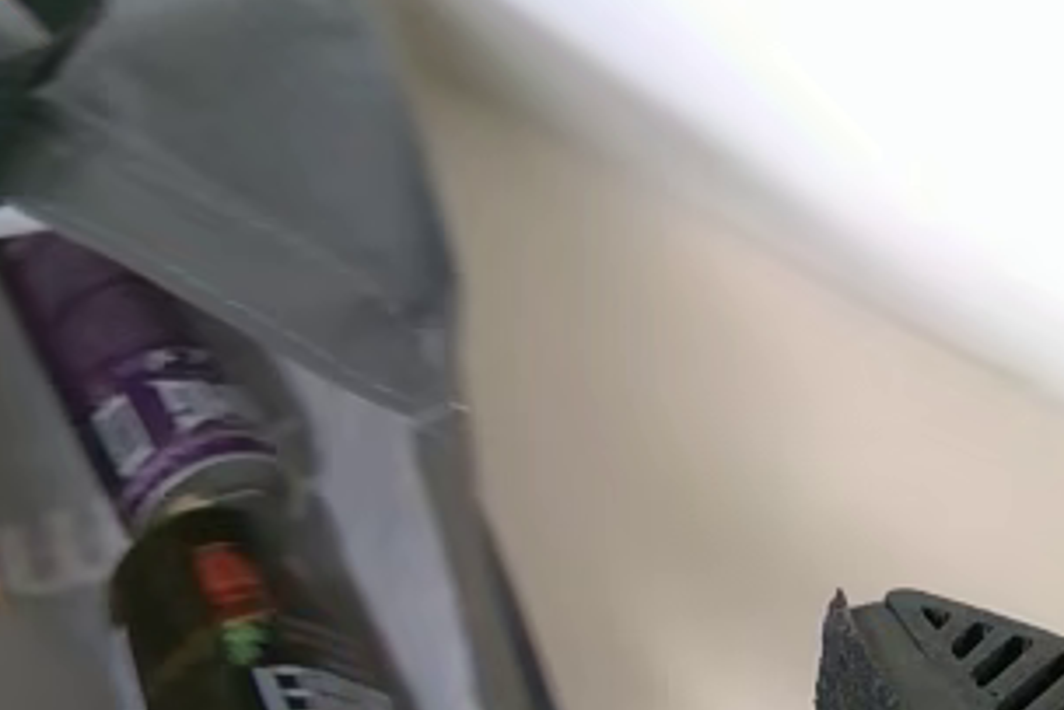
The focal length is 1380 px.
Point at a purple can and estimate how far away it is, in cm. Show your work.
Position in the image: (169, 431)
Endpoints: (64, 402), (195, 336)
Apparent size = √((195 − 64)² + (402 − 336)²) = 147 px
Actual size ≈ 4.9 cm
Depth = focal length × actual size ÷ apparent size = 1380 × 4.9 ÷ 147 = 46.0 cm
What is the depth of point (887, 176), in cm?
43.3
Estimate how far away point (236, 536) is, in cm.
39.2
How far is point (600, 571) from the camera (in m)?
0.44
